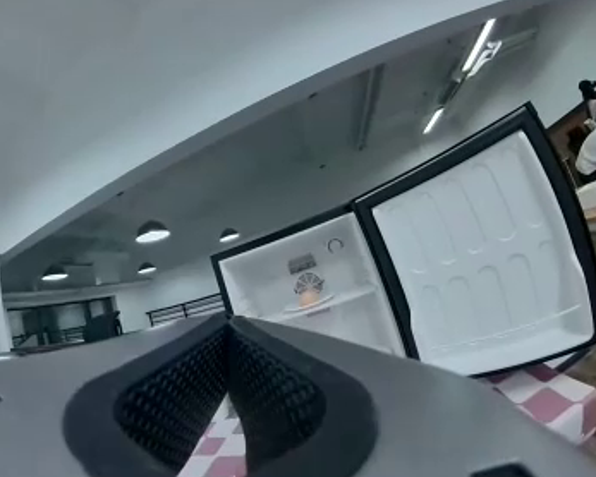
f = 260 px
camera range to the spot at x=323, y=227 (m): 0.67
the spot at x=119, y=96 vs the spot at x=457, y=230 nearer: spot at x=457, y=230
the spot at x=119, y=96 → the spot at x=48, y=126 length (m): 1.10
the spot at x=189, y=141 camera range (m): 1.59
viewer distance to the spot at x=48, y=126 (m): 1.77
